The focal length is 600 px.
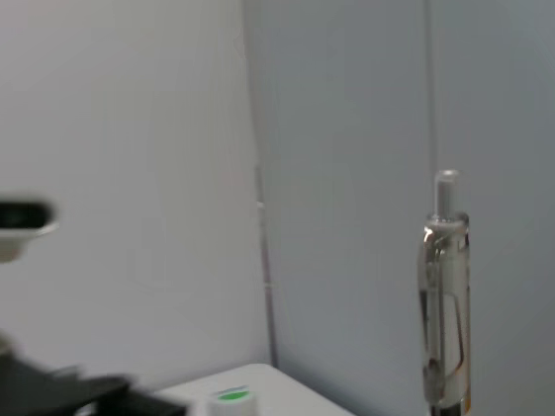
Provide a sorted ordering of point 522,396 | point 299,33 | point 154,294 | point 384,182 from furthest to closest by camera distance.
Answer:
point 154,294
point 299,33
point 384,182
point 522,396

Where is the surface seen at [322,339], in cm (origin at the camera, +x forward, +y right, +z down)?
(81.2, 6.0, 17.8)

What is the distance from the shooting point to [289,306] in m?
0.89

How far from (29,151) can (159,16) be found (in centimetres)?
25.1

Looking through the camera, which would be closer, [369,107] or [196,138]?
[369,107]

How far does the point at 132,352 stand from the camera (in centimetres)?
85.3

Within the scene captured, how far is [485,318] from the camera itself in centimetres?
54.2

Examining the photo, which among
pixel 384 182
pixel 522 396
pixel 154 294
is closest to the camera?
pixel 522 396

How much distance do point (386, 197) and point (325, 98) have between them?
0.16 meters

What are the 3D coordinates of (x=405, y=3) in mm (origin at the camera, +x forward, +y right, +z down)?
(581, 124, -199)

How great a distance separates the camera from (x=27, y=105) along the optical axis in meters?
0.76

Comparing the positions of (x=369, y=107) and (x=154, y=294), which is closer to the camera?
(x=369, y=107)

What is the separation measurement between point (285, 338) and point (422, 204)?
398 millimetres

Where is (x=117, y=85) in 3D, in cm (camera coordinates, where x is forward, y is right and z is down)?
(80.7, -21.4, -16.4)

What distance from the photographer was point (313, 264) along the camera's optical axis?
2.639 feet

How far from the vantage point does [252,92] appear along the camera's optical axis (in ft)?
2.92

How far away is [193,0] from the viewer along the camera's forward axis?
844 millimetres

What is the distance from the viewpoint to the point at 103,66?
2.613 feet

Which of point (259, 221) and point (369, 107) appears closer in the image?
point (369, 107)

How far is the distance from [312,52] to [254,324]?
1.424ft

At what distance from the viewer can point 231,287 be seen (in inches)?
36.06

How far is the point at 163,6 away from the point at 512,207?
1.820ft

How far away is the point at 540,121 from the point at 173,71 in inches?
20.77
